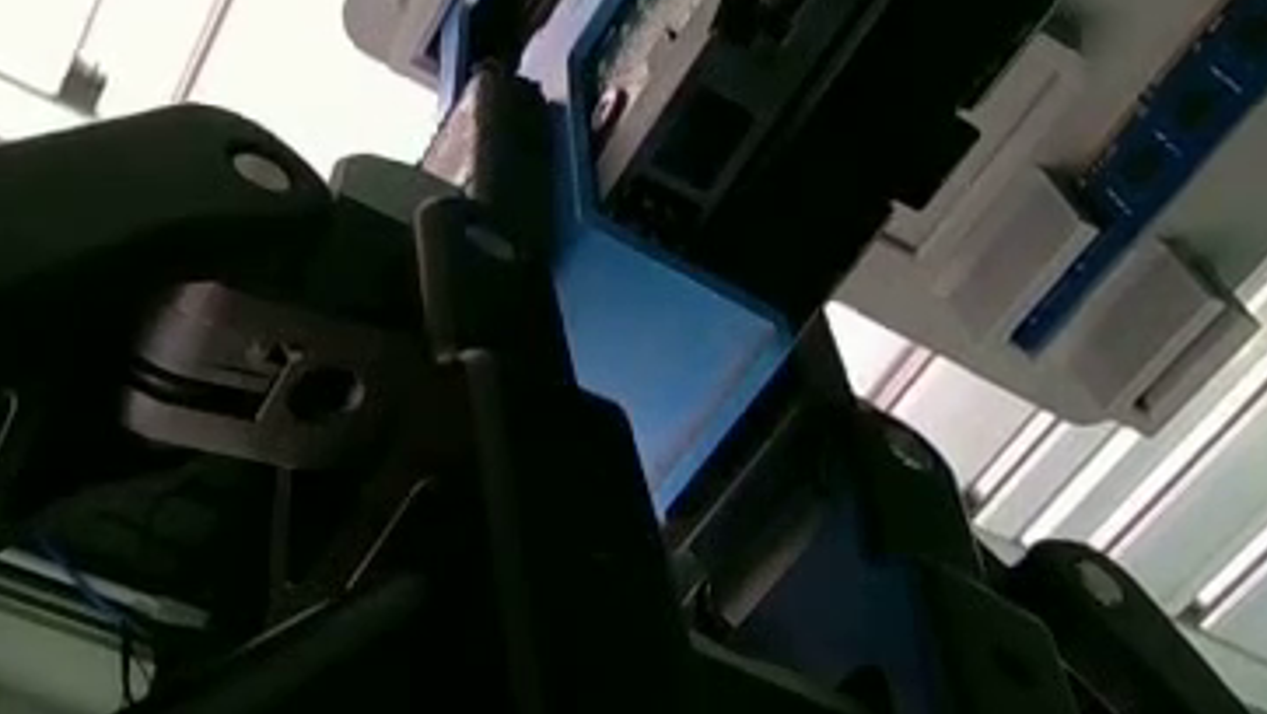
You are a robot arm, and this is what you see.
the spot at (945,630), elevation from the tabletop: 210 millimetres
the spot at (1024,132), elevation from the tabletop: 17 millimetres
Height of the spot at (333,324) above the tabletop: 190 millimetres
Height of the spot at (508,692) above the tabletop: 228 millimetres
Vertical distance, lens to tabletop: 280 millimetres
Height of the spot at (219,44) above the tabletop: 0 millimetres
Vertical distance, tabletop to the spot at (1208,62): 17 millimetres
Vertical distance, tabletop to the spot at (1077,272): 31 millimetres
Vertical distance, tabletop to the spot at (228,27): 0 millimetres
